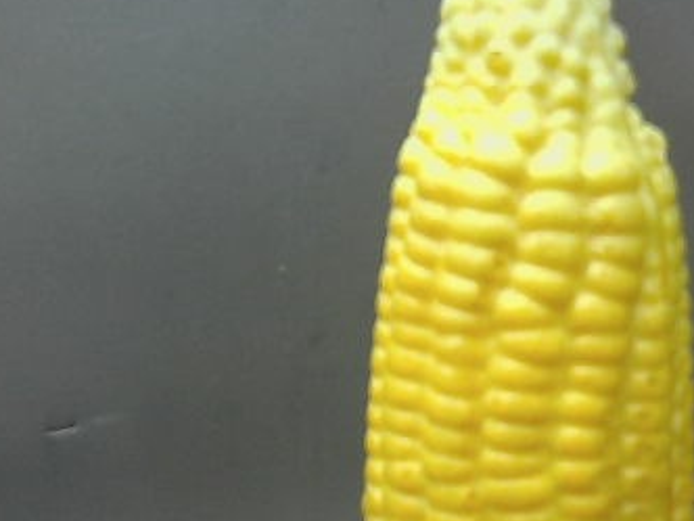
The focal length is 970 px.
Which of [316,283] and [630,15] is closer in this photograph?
[630,15]

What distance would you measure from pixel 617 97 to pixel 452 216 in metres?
0.03

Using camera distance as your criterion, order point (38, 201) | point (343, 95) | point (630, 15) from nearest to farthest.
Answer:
point (630, 15)
point (343, 95)
point (38, 201)

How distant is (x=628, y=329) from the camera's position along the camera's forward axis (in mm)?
120

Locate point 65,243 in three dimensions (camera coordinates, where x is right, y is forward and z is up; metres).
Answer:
(-0.068, 0.246, 0.004)

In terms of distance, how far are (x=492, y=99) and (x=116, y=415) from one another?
0.17m

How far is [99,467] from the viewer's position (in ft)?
0.86

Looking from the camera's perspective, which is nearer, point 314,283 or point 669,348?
point 669,348

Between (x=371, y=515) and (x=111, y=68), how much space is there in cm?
13.5

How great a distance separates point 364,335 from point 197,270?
0.04 m

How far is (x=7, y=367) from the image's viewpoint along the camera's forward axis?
0.855 feet

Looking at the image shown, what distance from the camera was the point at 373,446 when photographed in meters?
0.14

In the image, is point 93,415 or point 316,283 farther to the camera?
point 93,415

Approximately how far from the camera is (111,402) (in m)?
0.26

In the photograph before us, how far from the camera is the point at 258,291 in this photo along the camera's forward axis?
0.777 ft

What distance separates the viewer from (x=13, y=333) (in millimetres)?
257

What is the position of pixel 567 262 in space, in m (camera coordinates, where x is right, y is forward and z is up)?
(0.027, 0.118, 0.000)

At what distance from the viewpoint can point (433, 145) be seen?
124 mm

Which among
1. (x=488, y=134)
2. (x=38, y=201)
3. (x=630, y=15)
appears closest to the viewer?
(x=488, y=134)

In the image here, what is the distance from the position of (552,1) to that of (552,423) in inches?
2.12

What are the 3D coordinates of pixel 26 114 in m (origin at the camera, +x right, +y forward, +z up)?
(-0.075, 0.239, 0.035)

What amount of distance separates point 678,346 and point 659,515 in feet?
0.08

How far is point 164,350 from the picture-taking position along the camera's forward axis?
0.25m
